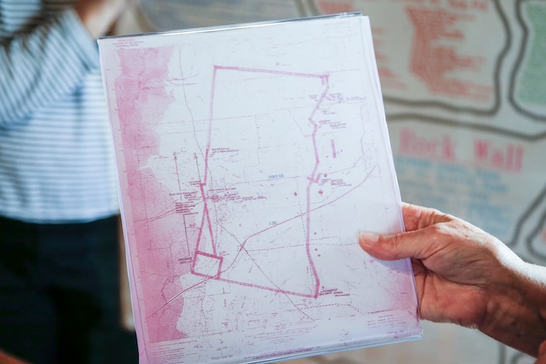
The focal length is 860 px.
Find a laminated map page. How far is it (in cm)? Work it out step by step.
Position in the image: (256, 192)
Endpoints: (232, 26), (280, 359)
Span in pixels = sqrt((280 - 232)**2 + (359 - 26)**2) = 336 px
Actual span ~ 27.5 cm
Depth = focal length * actual span / span in pixels = 860 * 27.5 / 336 = 70.4 cm
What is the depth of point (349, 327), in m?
0.713
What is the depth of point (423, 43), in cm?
94.5
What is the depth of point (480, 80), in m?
0.933
